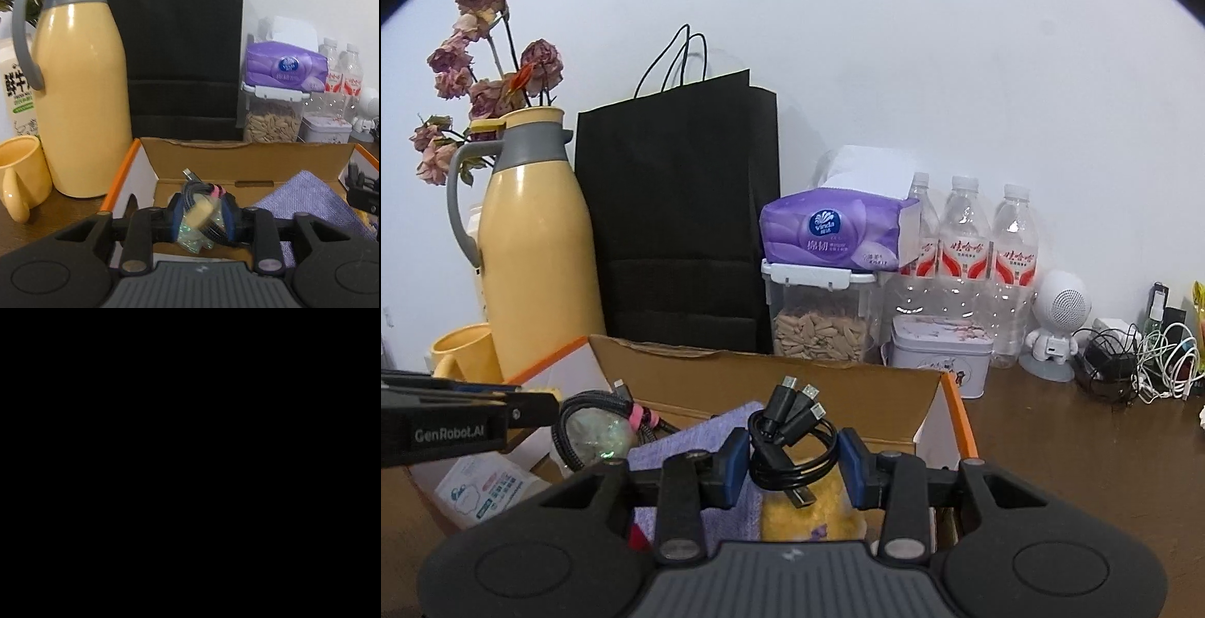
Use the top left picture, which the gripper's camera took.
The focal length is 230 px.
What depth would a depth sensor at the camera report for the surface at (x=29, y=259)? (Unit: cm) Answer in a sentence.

In camera coordinates, the surface at (x=29, y=259) has a depth of 5.5 cm.

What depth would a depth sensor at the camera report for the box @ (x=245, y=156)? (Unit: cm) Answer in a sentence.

In camera coordinates, the box @ (x=245, y=156) has a depth of 30.4 cm.

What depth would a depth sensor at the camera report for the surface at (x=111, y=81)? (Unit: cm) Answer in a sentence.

In camera coordinates, the surface at (x=111, y=81) has a depth of 25.8 cm.

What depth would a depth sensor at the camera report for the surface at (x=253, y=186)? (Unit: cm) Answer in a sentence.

In camera coordinates, the surface at (x=253, y=186) has a depth of 32.1 cm.

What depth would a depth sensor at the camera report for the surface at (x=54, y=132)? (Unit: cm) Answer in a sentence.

In camera coordinates, the surface at (x=54, y=132) has a depth of 24.8 cm.

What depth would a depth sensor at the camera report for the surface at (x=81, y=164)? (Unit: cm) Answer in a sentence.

In camera coordinates, the surface at (x=81, y=164) has a depth of 27.1 cm.

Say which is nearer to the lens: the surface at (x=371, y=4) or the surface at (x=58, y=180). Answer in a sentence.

Of the surface at (x=371, y=4) and the surface at (x=58, y=180), the camera is closer to the surface at (x=58, y=180).

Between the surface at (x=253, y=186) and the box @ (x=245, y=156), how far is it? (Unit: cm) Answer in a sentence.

The surface at (x=253, y=186) lies at a distance from the box @ (x=245, y=156) of about 5.0 cm.

